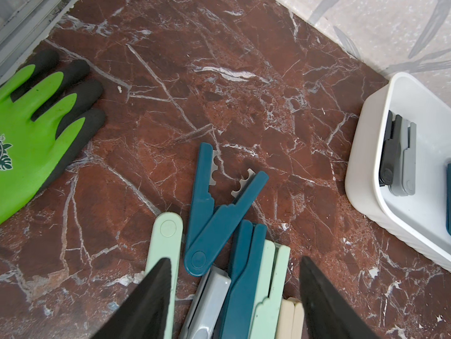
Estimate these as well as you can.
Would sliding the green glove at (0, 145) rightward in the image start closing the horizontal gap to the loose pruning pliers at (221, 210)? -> Yes
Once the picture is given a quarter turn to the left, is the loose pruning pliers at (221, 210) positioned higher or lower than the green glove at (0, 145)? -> Higher
